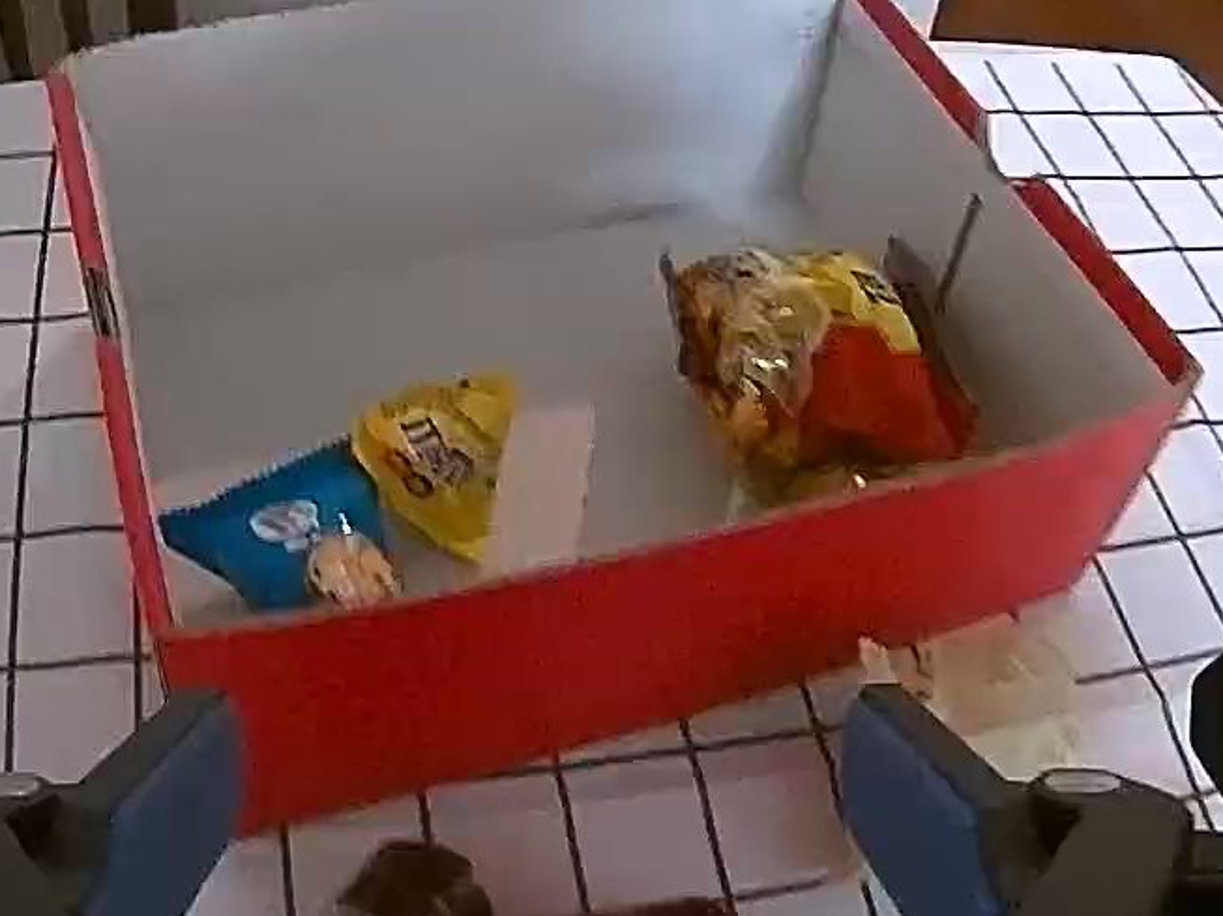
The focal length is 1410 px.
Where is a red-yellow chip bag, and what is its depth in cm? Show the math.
Pixel: (813, 358)
Opposite edges: (696, 393), (920, 333)
Apparent size = sqrt((920 - 696)**2 + (393 - 333)**2) = 232 px
Physical size ~ 7.1 cm
Depth = focal length * physical size / apparent size = 1410 * 7.1 / 232 = 43.2 cm
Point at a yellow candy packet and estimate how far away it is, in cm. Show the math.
Pixel: (442, 452)
Opposite edges: (407, 537), (440, 381)
Apparent size = sqrt((440 - 407)**2 + (537 - 381)**2) = 159 px
Physical size ~ 4.8 cm
Depth = focal length * physical size / apparent size = 1410 * 4.8 / 159 = 42.6 cm
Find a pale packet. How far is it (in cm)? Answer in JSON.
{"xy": [991, 686], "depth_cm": 35.5}
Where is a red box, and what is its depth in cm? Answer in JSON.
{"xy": [654, 620], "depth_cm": 32.6}
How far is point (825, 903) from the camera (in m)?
0.353
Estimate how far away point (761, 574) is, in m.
0.325
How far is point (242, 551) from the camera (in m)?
0.376
